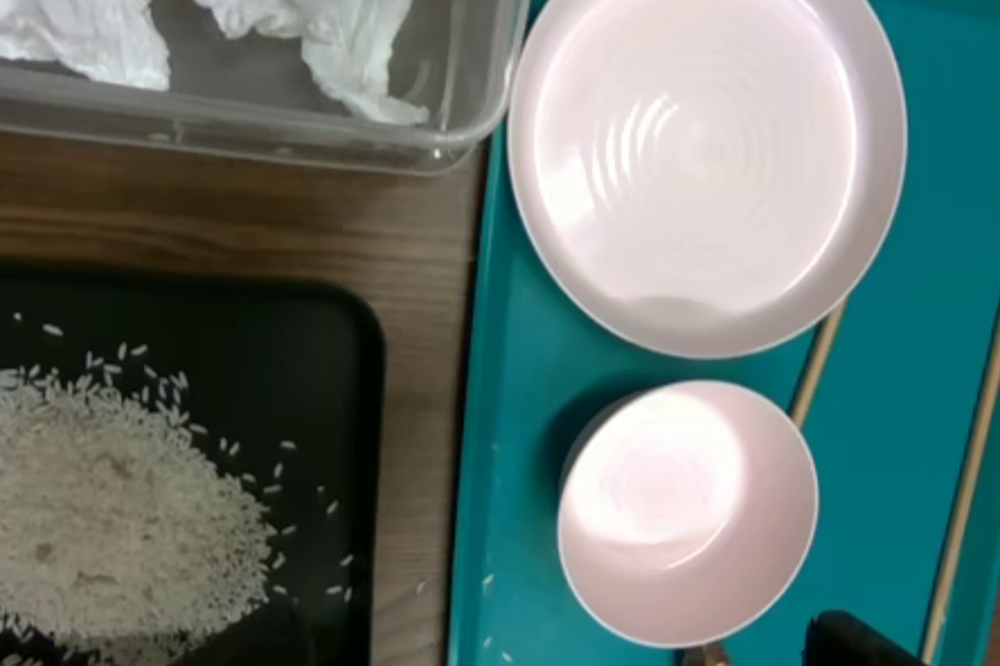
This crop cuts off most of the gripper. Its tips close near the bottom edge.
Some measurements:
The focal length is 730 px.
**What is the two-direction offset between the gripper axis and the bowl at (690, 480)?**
2.5 in right, 5.1 in down

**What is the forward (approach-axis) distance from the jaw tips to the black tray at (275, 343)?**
8.3 in

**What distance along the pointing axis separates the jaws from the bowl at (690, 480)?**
9.0 in

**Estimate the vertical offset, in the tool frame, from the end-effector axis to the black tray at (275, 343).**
1.9 in down

